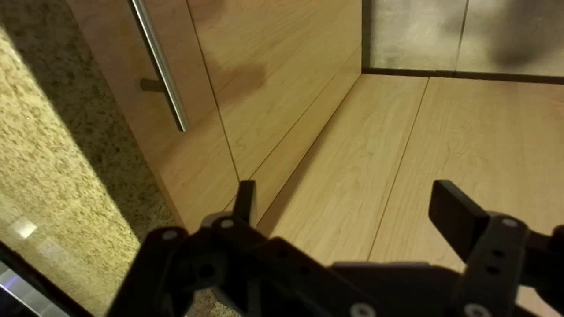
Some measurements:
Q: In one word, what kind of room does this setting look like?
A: Kitchen
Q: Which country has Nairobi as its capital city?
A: Nairobi is the capital of Kenya.
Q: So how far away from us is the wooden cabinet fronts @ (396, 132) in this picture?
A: 25.3 inches
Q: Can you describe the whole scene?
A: Light wood panels fill much of the view, one of them fitted with a slim metal handle, and a speckled stone-like surface lies on the left. Greyish tiles or panels show at the top right. The black fingers of a gripper reach in along the bottom edge.
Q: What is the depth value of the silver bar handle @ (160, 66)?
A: 9.7 inches
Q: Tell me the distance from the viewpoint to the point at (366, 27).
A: 34.6 inches
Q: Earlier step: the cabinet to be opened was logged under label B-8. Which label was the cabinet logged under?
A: The cabinet was logged under label B-8.
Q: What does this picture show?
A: It shows a close, tilted view of pale wooden cabinetry beside a speckled stone-like surface, with a black gripper in the foreground.
